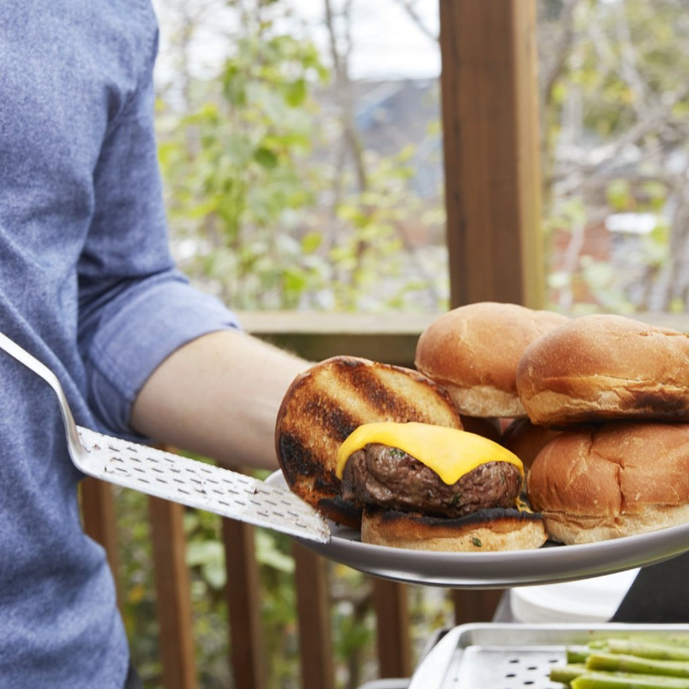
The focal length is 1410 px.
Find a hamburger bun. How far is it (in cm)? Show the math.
Pixel: (455, 530)
Edge pixels: (361, 529), (545, 533)
Size in pixels = sqrt((545 - 361)^2 + (533 - 529)^2) = 184 px
True size: about 9.7 cm
Depth = focal length * true size / size in pixels = 1410 * 9.7 / 184 = 74.3 cm
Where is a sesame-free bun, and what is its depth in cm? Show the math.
Pixel: (340, 415)
Edge pixels: (282, 469), (417, 372)
Size in pixels = sqrt((417 - 282)^2 + (469 - 372)^2) = 166 px
True size: about 9.6 cm
Depth = focal length * true size / size in pixels = 1410 * 9.6 / 166 = 81.5 cm
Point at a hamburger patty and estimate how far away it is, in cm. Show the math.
Pixel: (424, 484)
Edge pixels: (343, 476), (518, 492)
Size in pixels = sqrt((518 - 343)^2 + (492 - 476)^2) = 176 px
True size: about 9.3 cm
Depth = focal length * true size / size in pixels = 1410 * 9.3 / 176 = 74.5 cm
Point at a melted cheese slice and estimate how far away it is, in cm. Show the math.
Pixel: (431, 447)
Edge pixels: (346, 439), (520, 459)
Size in pixels = sqrt((520 - 346)^2 + (459 - 439)^2) = 175 px
True size: about 9.3 cm
Depth = focal length * true size / size in pixels = 1410 * 9.3 / 175 = 74.9 cm
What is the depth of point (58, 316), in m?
0.979
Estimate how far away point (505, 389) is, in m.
0.855
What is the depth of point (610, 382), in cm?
77.9
